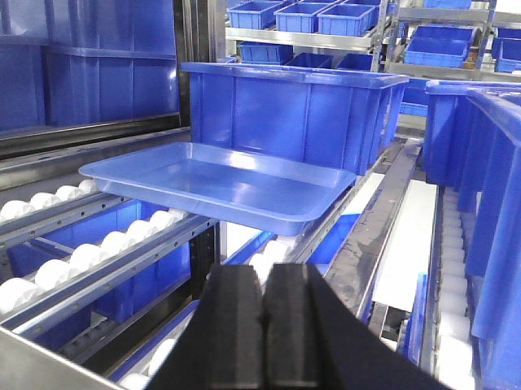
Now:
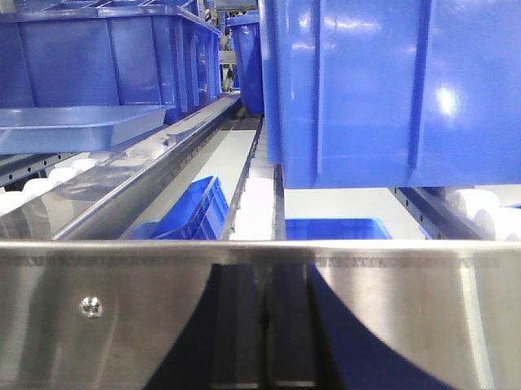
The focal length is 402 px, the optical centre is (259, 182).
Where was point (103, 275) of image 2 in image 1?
out of view
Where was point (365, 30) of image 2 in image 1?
out of view
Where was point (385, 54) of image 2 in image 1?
out of view
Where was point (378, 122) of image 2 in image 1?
out of view
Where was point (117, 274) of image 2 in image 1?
out of view
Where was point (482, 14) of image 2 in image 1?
out of view
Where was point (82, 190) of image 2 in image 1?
hidden
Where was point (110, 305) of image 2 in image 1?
out of view
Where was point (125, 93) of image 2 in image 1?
[311, 149]
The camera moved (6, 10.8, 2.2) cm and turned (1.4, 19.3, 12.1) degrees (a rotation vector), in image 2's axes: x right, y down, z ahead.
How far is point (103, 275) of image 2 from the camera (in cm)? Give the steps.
Match in image 1: out of view, so can't triangulate
Depth ≈ 17.8 cm
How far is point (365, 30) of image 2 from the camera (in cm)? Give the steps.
Match in image 1: out of view, so can't triangulate
Depth ≈ 25.1 cm
